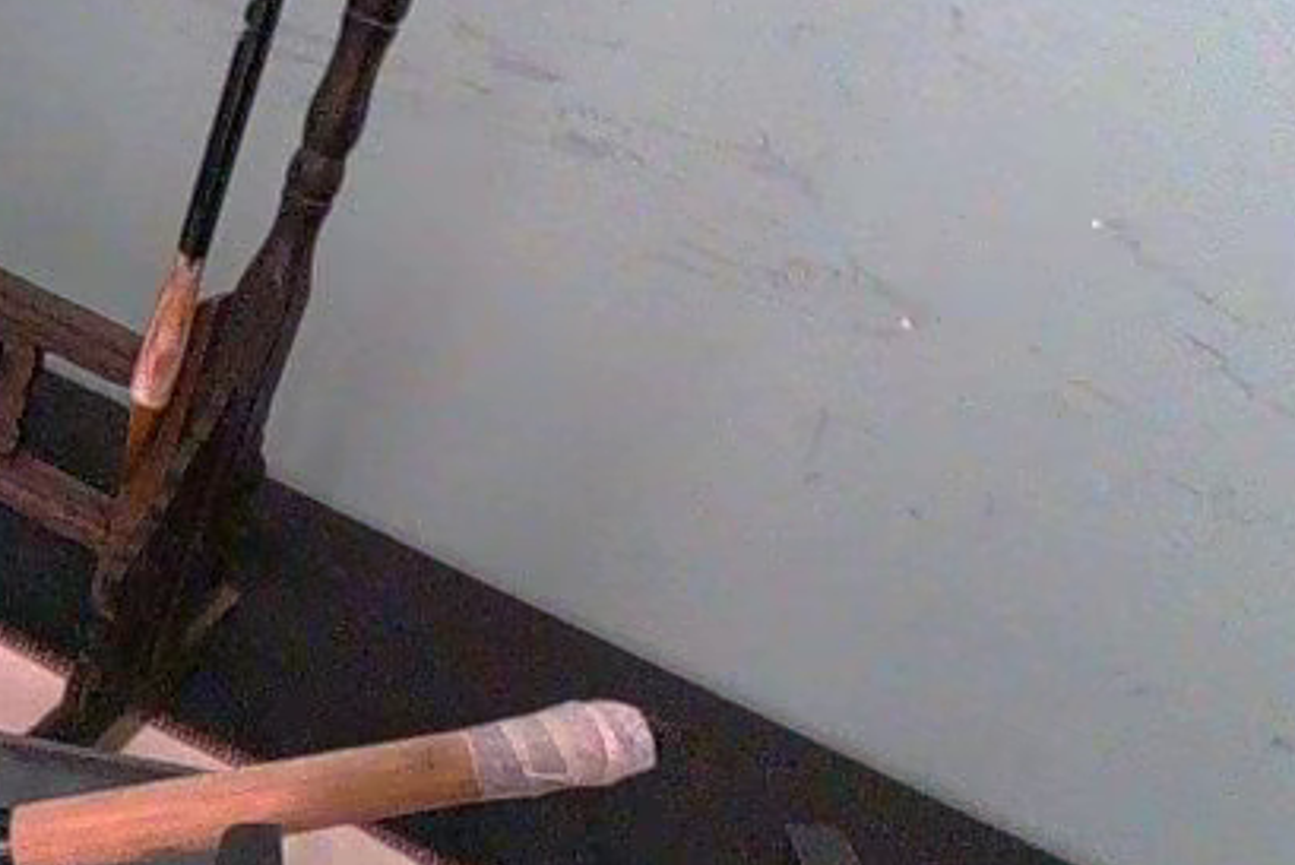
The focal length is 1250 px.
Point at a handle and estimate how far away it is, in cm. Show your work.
Position in the image: (571, 746)
Edges: (11, 838), (649, 733)
Span in the image = sqrt((649 - 11)**2 + (838 - 733)**2) = 647 px
Physical span ~ 11.4 cm
Distance = focal length * physical span / span in the image = 1250 * 11.4 / 647 = 22.0 cm
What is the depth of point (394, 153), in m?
0.439
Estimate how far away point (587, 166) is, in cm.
42.2
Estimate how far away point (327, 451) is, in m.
0.487
